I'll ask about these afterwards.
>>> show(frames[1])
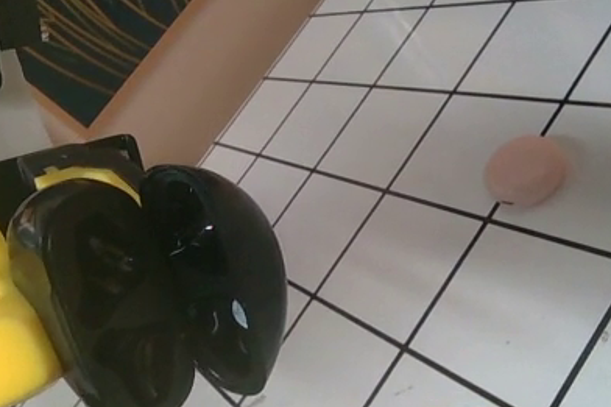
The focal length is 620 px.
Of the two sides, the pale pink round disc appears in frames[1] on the right.
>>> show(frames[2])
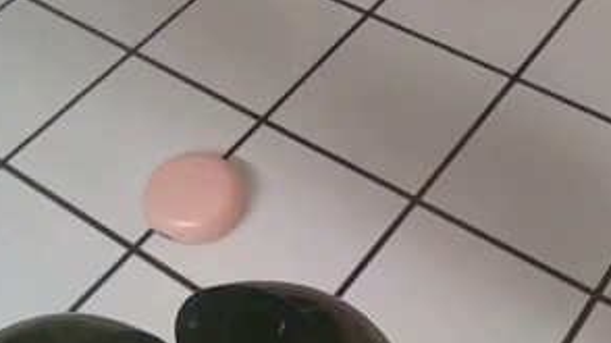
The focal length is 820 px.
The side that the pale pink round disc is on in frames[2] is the left.
